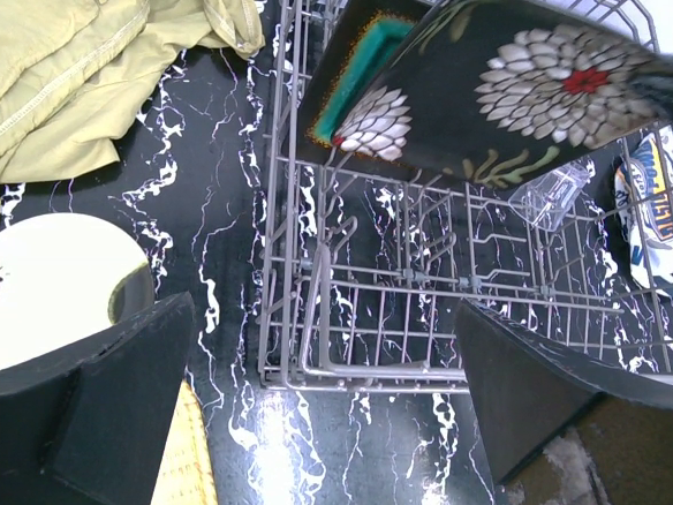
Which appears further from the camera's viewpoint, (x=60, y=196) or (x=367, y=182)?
(x=367, y=182)

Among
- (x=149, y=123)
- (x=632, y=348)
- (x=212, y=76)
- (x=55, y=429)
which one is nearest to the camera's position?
(x=55, y=429)

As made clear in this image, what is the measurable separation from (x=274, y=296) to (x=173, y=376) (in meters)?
0.335

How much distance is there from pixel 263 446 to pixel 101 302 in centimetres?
20.1

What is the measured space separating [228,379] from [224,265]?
4.44 inches

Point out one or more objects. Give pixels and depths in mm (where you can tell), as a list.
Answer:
- clear glass (550,195)
- cream round plate (43,287): 392 mm
- teal square plate (360,68): 357 mm

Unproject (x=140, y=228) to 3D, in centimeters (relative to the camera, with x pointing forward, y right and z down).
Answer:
(43.8, -19.3, -2.3)

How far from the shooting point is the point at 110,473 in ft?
0.302

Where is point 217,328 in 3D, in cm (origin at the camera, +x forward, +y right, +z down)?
(43.8, -11.7, 7.4)

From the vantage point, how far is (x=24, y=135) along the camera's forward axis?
0.400 meters

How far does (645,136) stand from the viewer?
2.449 feet

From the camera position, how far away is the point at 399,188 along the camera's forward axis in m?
0.552

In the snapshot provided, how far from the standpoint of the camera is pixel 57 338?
1.262ft

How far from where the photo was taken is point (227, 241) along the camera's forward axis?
1.525ft

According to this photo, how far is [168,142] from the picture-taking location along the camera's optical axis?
47.2cm

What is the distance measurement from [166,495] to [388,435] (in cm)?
21.9

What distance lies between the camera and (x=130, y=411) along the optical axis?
0.333 ft

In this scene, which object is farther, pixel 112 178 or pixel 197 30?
pixel 197 30
